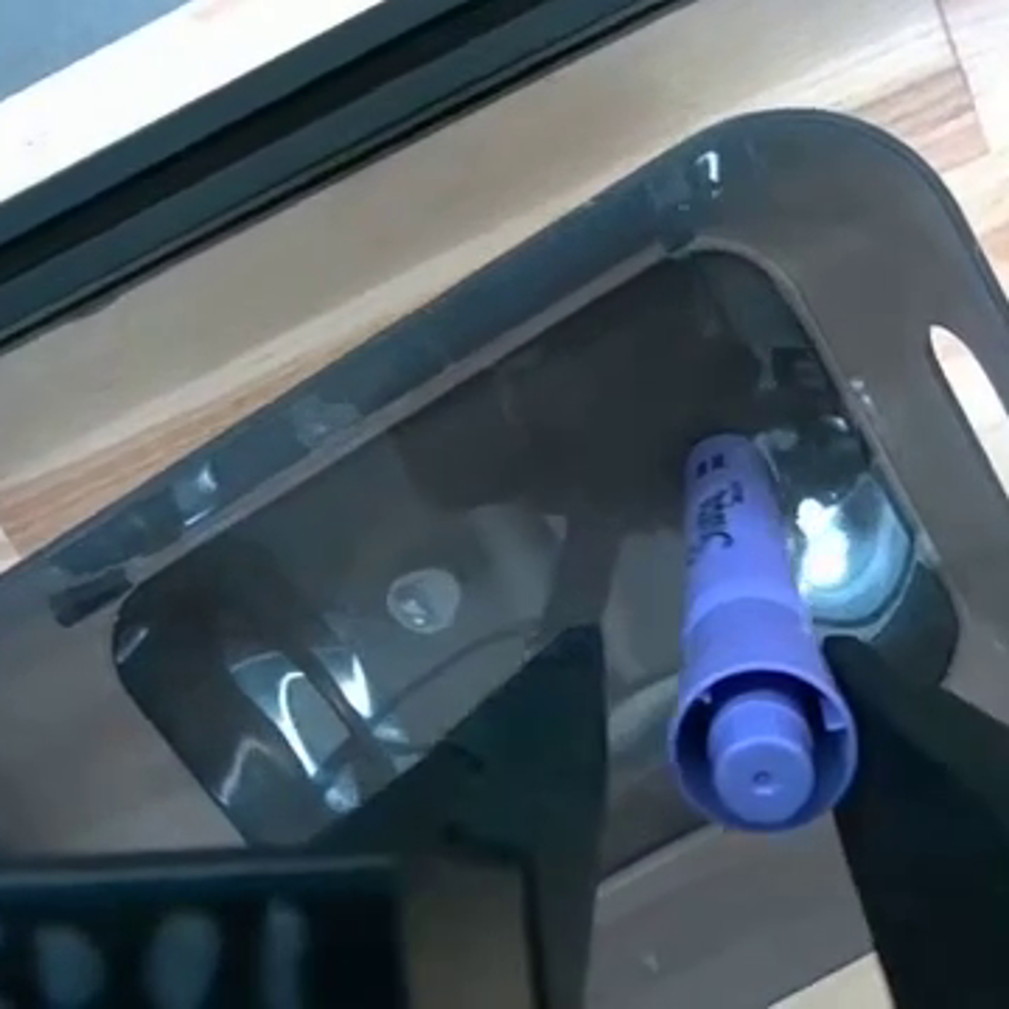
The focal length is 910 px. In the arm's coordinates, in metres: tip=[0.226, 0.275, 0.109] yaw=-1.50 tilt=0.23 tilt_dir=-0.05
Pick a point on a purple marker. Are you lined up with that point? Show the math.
Purple marker: pixel (760, 727)
Spot straight below the gripper: (725, 671)
Gap right in the picture ~ 0.000 m
Gap up in the picture ~ 0.004 m
Picture right, in the arm's axes = (cos(yaw), sin(yaw)) = (cos(-1.50), sin(-1.50)) = (0.071, -0.997)
Picture up, in the arm's axes = (-sin(yaw), cos(yaw)) = (0.997, 0.071)
Move = gap right * picture right + gap up * picture up = 0.000 * (0.071, -0.997) + 0.004 * (0.997, 0.071) = (0.004, 0.000) m
Target = tip + move = (0.226, 0.275) + (0.004, 0.000) = (0.230, 0.275) m
Length of the move = sqrt(0.004**2 + 0.000**2) = 0.004 m
Lined up (within 0.02 m)? 0.004 < 0.02, so yes
